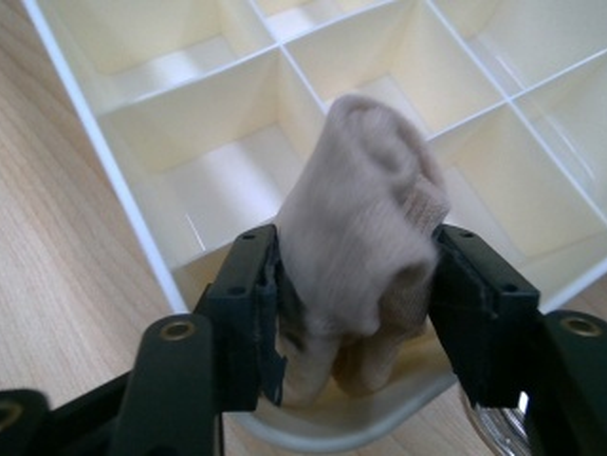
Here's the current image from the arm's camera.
how far away is the spot at pixel (171, 282) from the camera in this shot
Answer in cm. Use a full sentence.
Answer: Relative to the camera, the spot at pixel (171, 282) sits at a depth of 7.9 centimeters.
distance camera the spot at pixel (588, 84)
Answer in cm. Use a full sentence.
Answer: In camera coordinates, the spot at pixel (588, 84) has a depth of 18.0 centimeters.
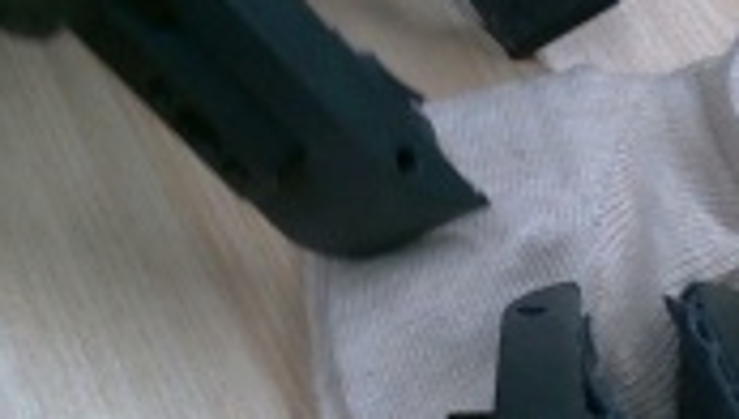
how far away is the sock at (677, 190) from the camera in this shot
Answer in cm. Use a full sentence.
Answer: Relative to the camera, the sock at (677, 190) sits at a depth of 9.5 centimeters.
distance camera the spot at pixel (467, 271)
Answer in cm. Use a full sentence.
Answer: In camera coordinates, the spot at pixel (467, 271) has a depth of 9.9 centimeters.
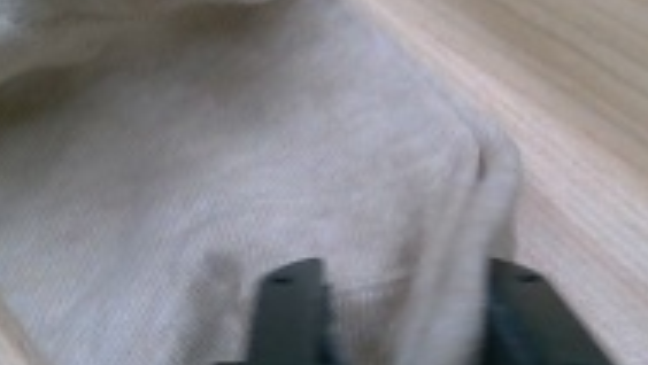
how far away is the spot at pixel (315, 246) from the camera in this shot
Answer in cm. Use a full sentence.
Answer: Relative to the camera, the spot at pixel (315, 246) sits at a depth of 10.8 centimeters.
distance camera the spot at pixel (160, 328)
Answer in cm. Use a full sentence.
Answer: In camera coordinates, the spot at pixel (160, 328) has a depth of 10.3 centimeters.
